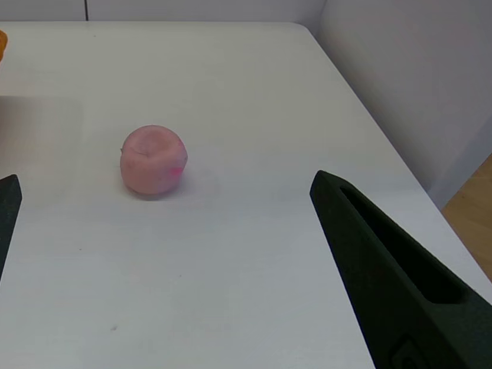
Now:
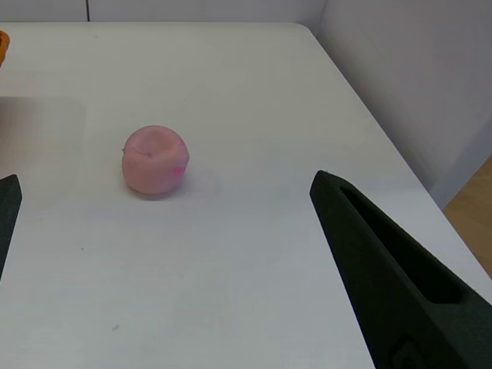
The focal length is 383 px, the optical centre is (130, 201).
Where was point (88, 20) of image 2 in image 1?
[86, 20]
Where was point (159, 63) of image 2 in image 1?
[158, 62]
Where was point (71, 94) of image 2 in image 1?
[70, 94]
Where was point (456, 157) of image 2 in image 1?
[455, 158]
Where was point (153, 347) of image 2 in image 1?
[152, 348]
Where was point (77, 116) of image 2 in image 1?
[75, 115]
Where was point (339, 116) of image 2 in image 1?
[338, 116]
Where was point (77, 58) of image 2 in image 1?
[75, 58]
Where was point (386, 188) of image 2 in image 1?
[385, 188]
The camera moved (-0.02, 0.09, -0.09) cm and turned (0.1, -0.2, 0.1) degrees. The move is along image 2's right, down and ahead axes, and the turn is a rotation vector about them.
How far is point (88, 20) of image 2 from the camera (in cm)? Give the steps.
Match in image 1: (86, 20)
Lens distortion: small
With the camera's turn undone = (86, 20) rotated by (-0.1, 0.2, -0.1) degrees = (87, 21)
Shift in x = 87 - 88 = -1 px, too small to triangulate
Depth ≈ 65.8 cm
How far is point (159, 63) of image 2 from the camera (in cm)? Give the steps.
Match in image 1: (158, 62)
Lens distortion: small
With the camera's turn undone = (158, 62) rotated by (-0.1, 0.2, -0.1) degrees = (159, 63)
Shift in x = 159 - 159 = 0 px, too small to triangulate
Depth ≈ 54.0 cm
